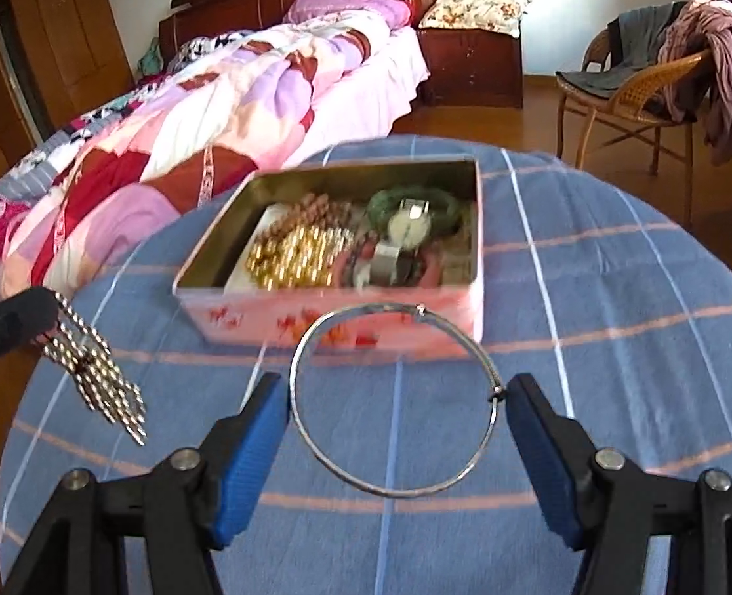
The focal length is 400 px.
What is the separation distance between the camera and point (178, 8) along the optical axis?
7.063 ft

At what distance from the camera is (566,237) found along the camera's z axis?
264 millimetres

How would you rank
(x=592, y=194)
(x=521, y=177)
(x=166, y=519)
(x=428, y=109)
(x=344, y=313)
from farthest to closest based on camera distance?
(x=428, y=109) > (x=521, y=177) > (x=592, y=194) > (x=344, y=313) > (x=166, y=519)

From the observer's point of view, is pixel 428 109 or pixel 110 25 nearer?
pixel 428 109

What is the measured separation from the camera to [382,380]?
8.82 inches

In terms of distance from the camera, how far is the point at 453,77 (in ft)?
6.018

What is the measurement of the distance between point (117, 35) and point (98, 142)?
291.0 centimetres

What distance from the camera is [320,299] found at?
0.218m

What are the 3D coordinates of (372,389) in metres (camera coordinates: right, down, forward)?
(0.003, 0.051, 0.221)

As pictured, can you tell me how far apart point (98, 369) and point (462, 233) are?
0.253m

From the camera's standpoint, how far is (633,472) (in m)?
0.063

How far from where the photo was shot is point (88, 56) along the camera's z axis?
2260mm

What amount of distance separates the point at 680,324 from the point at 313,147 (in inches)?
37.16

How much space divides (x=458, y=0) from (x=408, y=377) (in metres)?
2.110

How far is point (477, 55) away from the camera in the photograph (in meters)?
1.702

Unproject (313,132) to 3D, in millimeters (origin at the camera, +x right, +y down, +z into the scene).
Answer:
(-141, -423, 974)

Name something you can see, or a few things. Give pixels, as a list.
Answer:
- thin silver wire bangle (395, 401)
- bead string (97, 381)

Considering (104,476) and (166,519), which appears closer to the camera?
(166,519)
